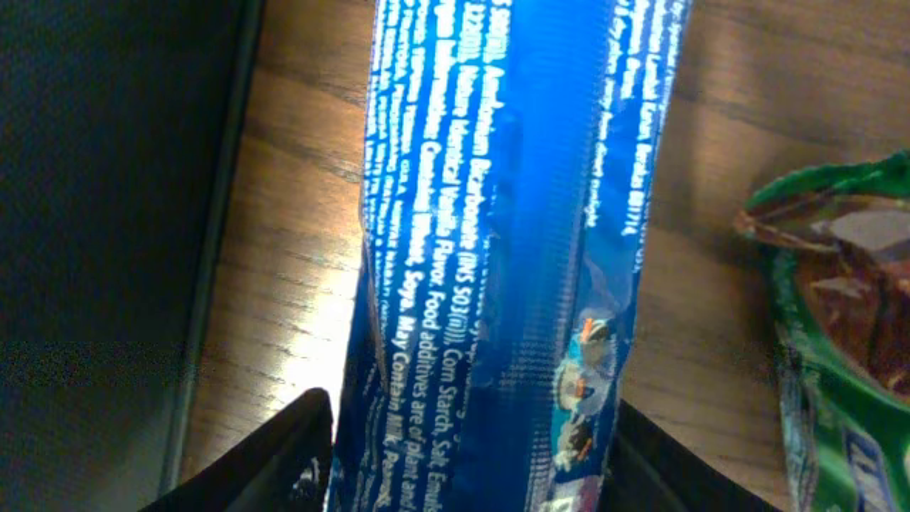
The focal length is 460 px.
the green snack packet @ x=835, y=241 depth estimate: 6.7 cm
